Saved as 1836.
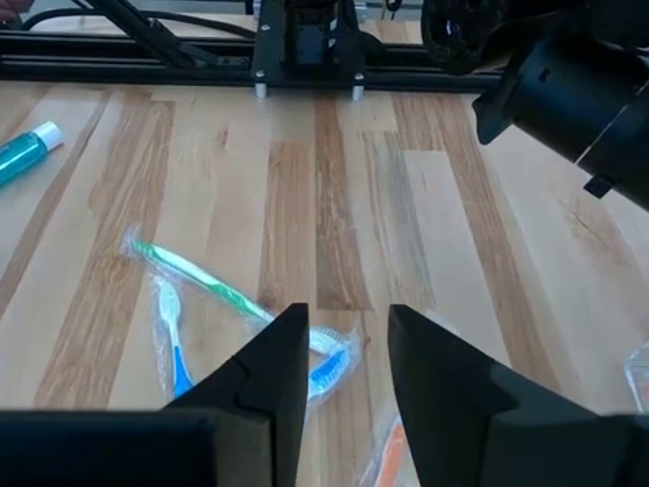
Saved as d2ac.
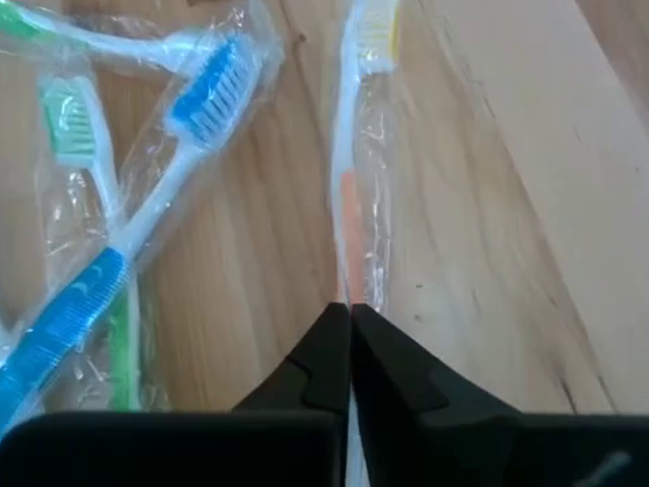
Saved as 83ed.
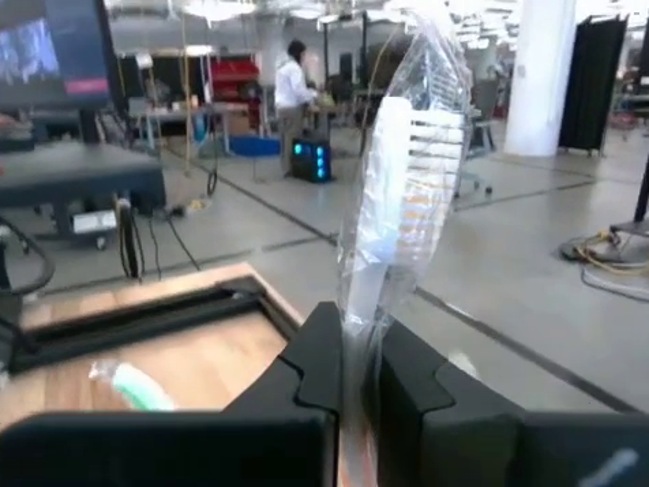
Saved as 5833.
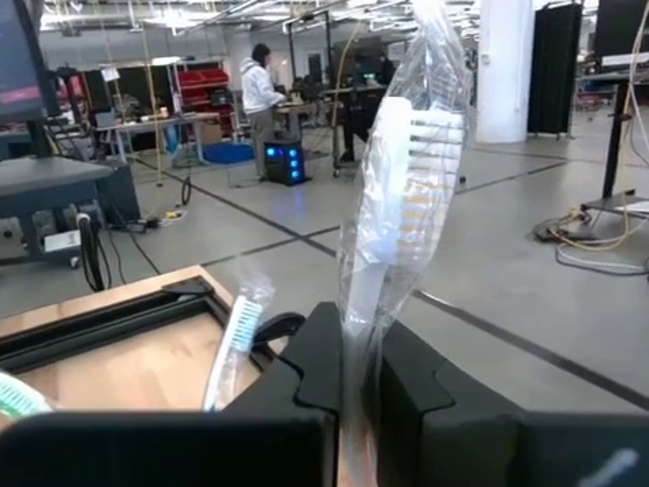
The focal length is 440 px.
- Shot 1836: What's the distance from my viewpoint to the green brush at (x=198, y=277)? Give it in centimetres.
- approximately 32.4 centimetres
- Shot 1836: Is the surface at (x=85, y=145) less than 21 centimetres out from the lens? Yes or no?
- no
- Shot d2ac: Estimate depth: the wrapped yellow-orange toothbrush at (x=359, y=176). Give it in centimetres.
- approximately 13.5 centimetres
